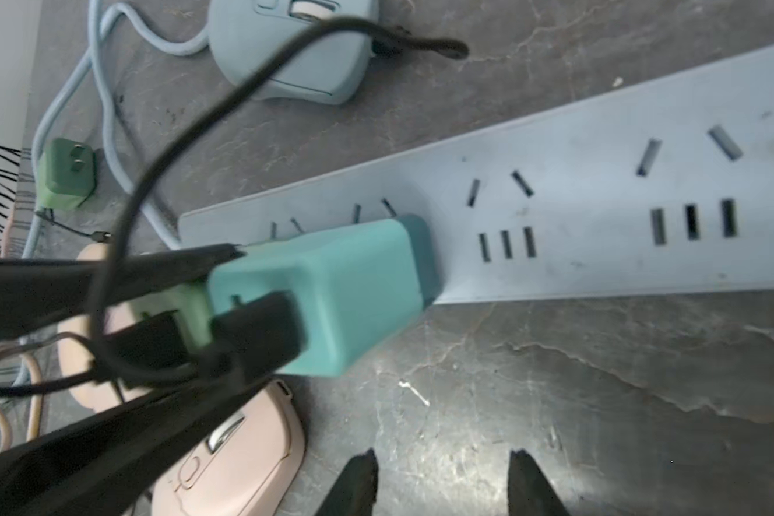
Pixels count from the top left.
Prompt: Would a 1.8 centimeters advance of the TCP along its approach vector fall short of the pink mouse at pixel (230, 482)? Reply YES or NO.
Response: YES

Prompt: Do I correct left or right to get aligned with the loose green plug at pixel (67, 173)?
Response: left

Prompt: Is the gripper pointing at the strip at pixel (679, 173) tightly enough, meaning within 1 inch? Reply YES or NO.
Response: NO

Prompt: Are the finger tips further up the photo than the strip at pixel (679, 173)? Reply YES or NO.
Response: NO

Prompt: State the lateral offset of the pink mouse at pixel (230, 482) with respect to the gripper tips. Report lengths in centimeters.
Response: left 8.7 centimeters

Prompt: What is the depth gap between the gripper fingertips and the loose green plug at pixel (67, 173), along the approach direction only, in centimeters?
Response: 24.0 centimeters

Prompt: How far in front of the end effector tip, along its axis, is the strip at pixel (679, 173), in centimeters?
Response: 1.7 centimeters

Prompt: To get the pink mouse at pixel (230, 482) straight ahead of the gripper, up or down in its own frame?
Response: down

